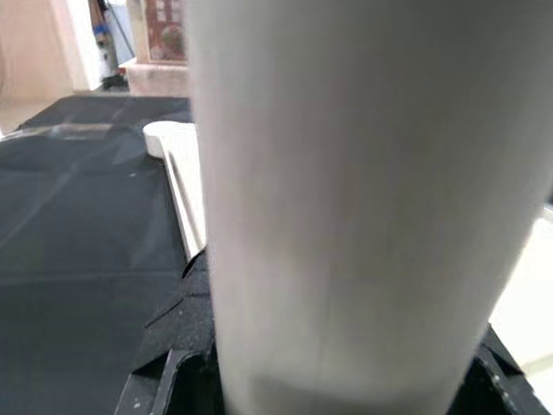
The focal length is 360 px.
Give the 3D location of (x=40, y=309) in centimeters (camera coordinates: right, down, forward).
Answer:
(-15.3, 6.6, 23.1)

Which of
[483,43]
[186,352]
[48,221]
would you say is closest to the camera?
[483,43]

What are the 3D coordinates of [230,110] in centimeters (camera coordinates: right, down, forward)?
(-0.6, -1.3, 4.8)

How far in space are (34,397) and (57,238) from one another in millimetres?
138

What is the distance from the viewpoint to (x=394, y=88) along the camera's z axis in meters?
0.041

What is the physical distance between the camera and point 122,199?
0.340 m

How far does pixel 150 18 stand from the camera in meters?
0.983

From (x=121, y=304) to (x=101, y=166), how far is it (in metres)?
0.210

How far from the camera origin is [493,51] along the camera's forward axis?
0.126 ft

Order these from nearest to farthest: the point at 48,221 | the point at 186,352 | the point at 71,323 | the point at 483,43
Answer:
1. the point at 483,43
2. the point at 186,352
3. the point at 71,323
4. the point at 48,221

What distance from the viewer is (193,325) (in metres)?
0.065

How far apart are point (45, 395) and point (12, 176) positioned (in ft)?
0.901

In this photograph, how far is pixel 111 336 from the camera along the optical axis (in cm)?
21.7

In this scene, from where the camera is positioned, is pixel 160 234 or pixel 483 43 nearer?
pixel 483 43

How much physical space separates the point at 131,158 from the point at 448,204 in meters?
0.412

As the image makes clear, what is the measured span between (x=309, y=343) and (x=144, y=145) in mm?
426

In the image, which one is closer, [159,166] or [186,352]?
[186,352]

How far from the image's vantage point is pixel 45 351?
0.679ft

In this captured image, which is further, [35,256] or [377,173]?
[35,256]

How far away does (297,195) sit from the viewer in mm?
49

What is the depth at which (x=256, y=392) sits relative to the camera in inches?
2.42

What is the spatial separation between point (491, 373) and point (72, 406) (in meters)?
0.198

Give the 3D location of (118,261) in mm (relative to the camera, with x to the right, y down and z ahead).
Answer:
(-119, 41, 270)
